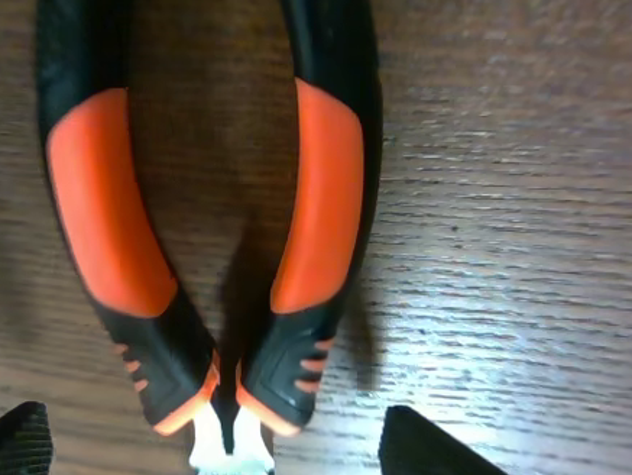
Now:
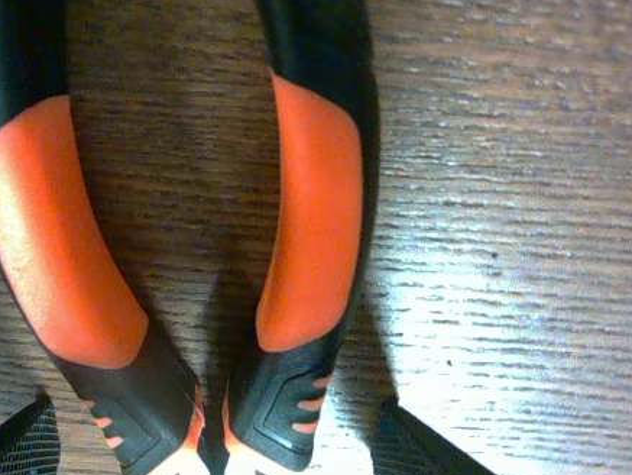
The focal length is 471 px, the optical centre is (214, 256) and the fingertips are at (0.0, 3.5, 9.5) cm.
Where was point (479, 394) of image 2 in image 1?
[454, 363]
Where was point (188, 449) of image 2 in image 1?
[203, 399]
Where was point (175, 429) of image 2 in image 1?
[193, 377]
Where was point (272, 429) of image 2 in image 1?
[277, 385]
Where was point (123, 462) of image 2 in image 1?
[146, 404]
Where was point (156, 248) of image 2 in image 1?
[189, 218]
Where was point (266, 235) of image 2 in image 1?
[282, 209]
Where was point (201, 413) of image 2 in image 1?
[212, 368]
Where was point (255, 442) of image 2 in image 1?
[262, 396]
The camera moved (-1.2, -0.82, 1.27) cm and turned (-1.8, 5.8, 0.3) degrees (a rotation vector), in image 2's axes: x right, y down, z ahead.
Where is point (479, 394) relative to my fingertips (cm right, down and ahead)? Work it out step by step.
Same point in image 1: (454, 363)
Lens distortion: small
With the camera's turn undone = (454, 363) rotated by (1.8, -5.8, -0.3) degrees = (396, 342)
Disparity in x = 396 - 479 = -83 px
Pixels from centre = 396 - 214 = 182 px
Depth = (focal length * move right - pixels from centre * move ahead) / disparity = (471 * (-1.2) - 182 * 1.27) / (-83) = (-565.2 - 231.14) / (-83) = -796.34 / (-83) = 9.6 cm
Right of the camera = (x - centre x) * depth / focal length = (479 - 214) * 9.6 / 471 = 5.4 cm
Down from the camera = (y - centre y) * depth / focal length = (394 - 256) * 9.6 / 471 = 2.8 cm
From the fingertips = (right, down, depth) - fingertips = (5.4, 2.8, 9.6) - (0.0, 3.5, 9.5) = (5.4, -0.7, 0.1) cm
Between the fingers? no
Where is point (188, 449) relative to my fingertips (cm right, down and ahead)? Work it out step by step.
Same point in image 1: (203, 399)
Lens distortion: small
With the camera's turn undone = (203, 399) rotated by (1.8, -5.8, -0.3) degrees = (156, 384)
Disparity in y = 384 - 449 = -65 px
Pixels from centre = 384 - 256 = 128 px
Depth = (focal length * move down - pixels from centre * move ahead) / disparity = (471 * (-0.82) - 128 * 1.27) / (-65) = (-386.22 - 162.56) / (-65) = -548.78 / (-65) = 8.4 cm
Right of the camera = (x - centre x) * depth / focal length = (188 - 214) * 8.4 / 471 = -0.5 cm
Down from the camera = (y - centre y) * depth / focal length = (449 - 256) * 8.4 / 471 = 3.4 cm
From the fingertips = (right, down, depth) - fingertips = (-0.5, 3.4, 8.4) - (0.0, 3.5, 9.5) = (-0.5, -0.1, -1.1) cm
Between the fingers? yes
